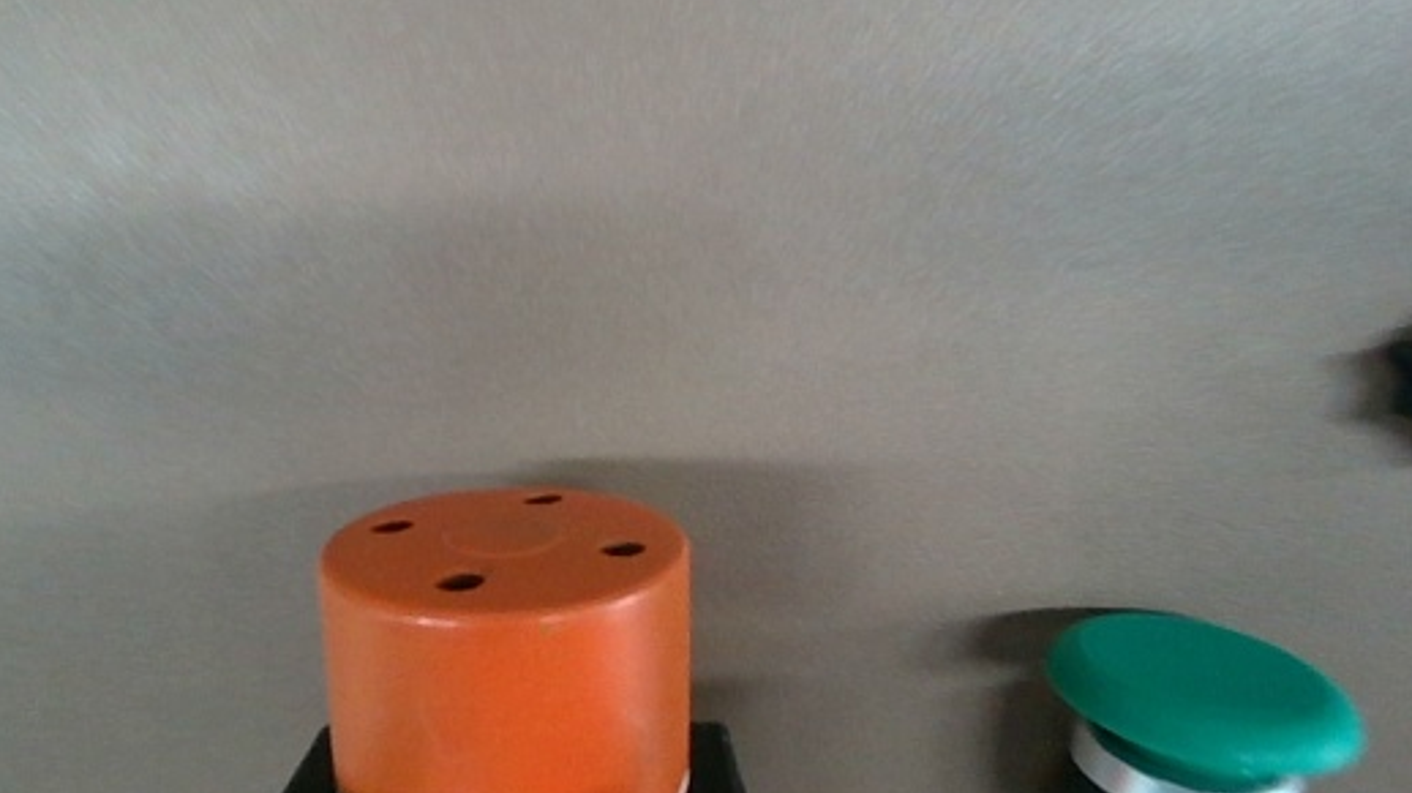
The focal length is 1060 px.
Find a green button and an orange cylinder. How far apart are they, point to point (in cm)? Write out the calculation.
Green button: pixel (1211, 709), depth ~ 14.0 cm
Orange cylinder: pixel (508, 628), depth ~ 11.4 cm
Difference in the image plane ~ 9.3 cm
Depth difference = 14.0 - 11.4 = 2.6 cm
Total distance = sqrt(difference in the image plane**2 + depth difference**2) = sqrt(9.3**2 + 2.6**2) = 9.7 cm
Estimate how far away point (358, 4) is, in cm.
15.0
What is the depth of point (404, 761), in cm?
12.0
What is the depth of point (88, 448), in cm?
16.7
